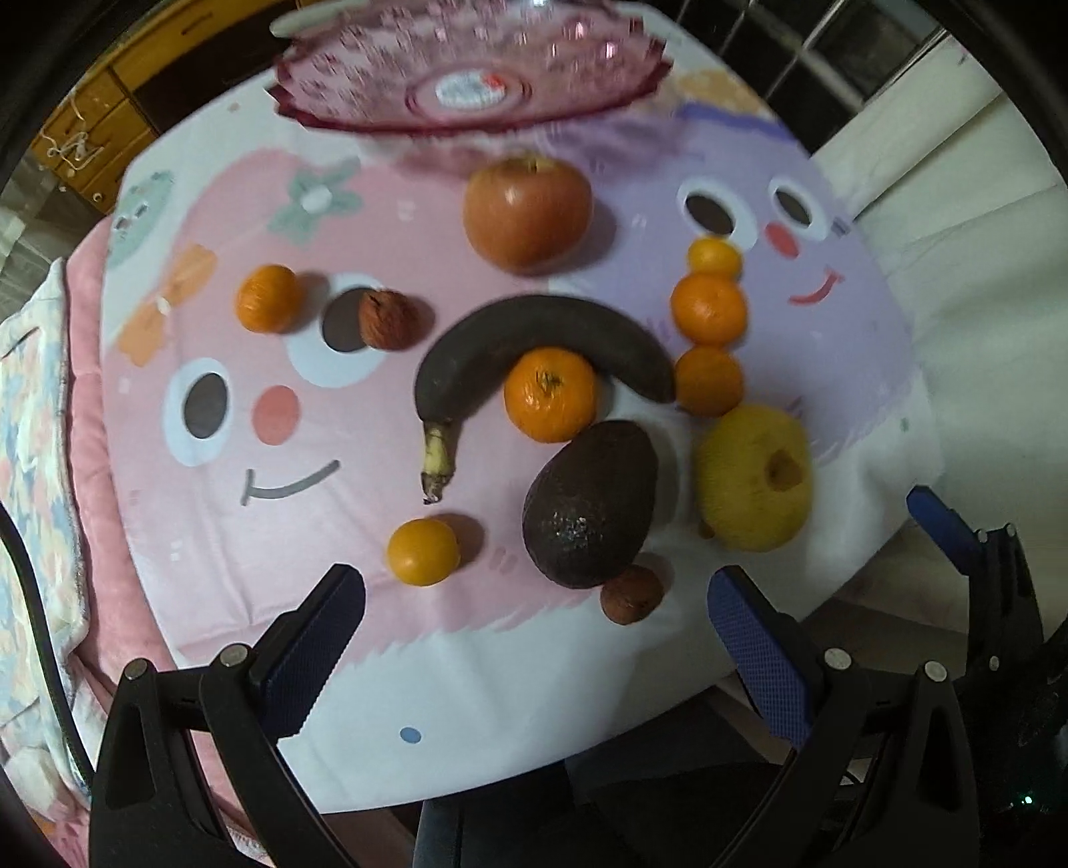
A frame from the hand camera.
<question>Suppose the robot's fingers can barely span the smooth round orange citrus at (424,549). Would they span the avocado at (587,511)?
a. yes b. no</question>
<answer>b.</answer>
<question>Suppose wrapping paper unrolled sideways across the frame reached the smooth round orange citrus first and the avocado second. Which edge, right or left, did it start at?
a. right b. left</question>
<answer>b.</answer>
<question>With y measured upward from the image's bottom edge, which of the avocado or the red apple comes first when sorting by y ascending?
a. the red apple b. the avocado</question>
<answer>b.</answer>
<question>With x increasing toward the image's left edge, which of the smooth round orange citrus or the avocado has the smaller x?
a. the smooth round orange citrus b. the avocado</question>
<answer>b.</answer>
<question>Which word should not go in the gap of 'in real life, the smooth round orange citrus is ___ than the avocado', smaller or bigger?
a. bigger b. smaller</question>
<answer>a.</answer>
